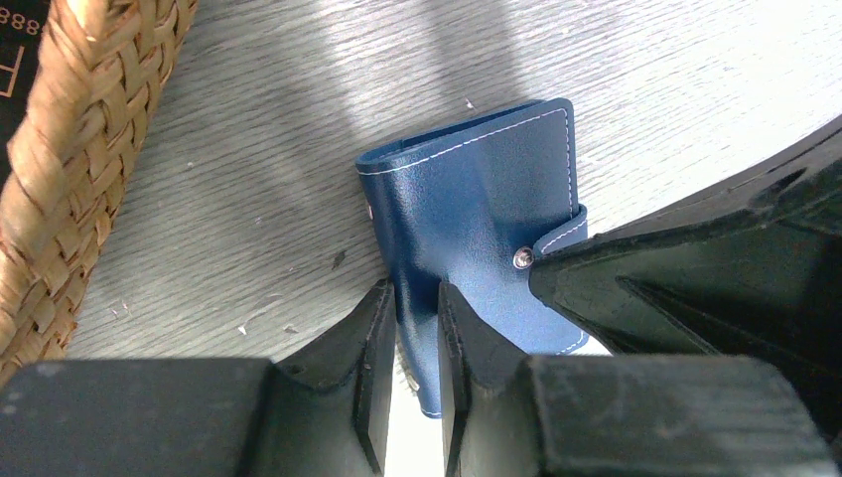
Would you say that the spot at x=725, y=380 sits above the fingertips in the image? No.
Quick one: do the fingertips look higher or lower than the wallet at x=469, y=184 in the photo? Lower.
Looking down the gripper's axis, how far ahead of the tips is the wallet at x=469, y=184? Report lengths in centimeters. 1.8cm.
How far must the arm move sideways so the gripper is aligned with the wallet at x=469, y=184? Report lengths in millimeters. Right by 18mm.
